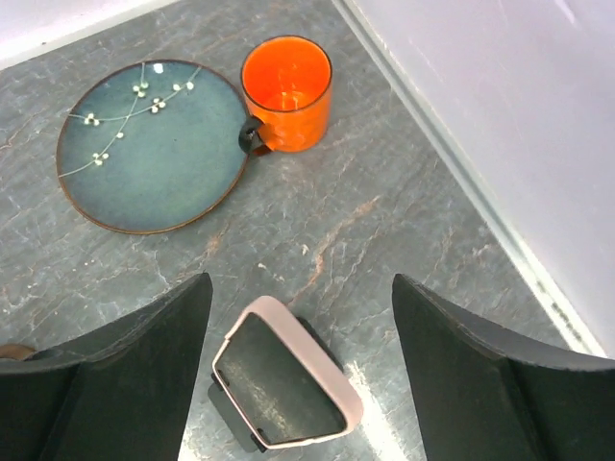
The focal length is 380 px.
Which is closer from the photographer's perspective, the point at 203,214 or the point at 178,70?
the point at 203,214

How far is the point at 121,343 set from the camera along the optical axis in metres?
0.082

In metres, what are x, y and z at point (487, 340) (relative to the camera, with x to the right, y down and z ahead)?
(0.040, 0.024, 0.082)

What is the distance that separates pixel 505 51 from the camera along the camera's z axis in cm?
33.1

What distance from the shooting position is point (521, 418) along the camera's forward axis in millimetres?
61

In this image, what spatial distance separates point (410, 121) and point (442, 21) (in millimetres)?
104

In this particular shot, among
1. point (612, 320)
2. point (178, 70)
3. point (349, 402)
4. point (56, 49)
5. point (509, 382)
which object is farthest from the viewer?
point (56, 49)

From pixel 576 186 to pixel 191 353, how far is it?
0.351 meters

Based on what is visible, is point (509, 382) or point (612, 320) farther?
point (612, 320)

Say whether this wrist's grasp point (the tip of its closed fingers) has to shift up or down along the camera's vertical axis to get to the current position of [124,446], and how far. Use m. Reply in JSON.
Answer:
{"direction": "down", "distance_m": 0.025}

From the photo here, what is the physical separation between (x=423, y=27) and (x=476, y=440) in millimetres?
444

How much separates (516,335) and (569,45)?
0.293 m

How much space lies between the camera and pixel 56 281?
386 millimetres

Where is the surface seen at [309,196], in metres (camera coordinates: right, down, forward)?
(0.005, -0.038, 0.409)

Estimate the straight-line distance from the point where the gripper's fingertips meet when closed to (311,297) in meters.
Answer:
0.233

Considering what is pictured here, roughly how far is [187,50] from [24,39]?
0.702ft

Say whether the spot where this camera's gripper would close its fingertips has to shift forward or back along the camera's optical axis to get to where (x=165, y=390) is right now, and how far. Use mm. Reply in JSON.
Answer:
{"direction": "back", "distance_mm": 48}

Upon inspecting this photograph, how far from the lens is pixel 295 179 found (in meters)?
0.415

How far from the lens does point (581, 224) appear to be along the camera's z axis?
339 millimetres

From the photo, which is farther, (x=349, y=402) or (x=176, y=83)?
(x=176, y=83)

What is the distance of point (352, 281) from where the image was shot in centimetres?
38.1

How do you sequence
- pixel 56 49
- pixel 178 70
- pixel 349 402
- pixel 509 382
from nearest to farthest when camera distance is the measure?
1. pixel 509 382
2. pixel 349 402
3. pixel 178 70
4. pixel 56 49

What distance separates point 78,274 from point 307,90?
31.1cm

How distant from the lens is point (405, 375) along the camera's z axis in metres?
0.354

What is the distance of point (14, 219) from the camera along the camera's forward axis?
0.407 m

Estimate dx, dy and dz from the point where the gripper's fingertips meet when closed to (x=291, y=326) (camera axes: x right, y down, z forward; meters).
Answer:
(-0.005, 0.023, 0.023)

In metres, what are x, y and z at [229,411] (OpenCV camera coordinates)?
(-0.070, 0.164, 0.339)
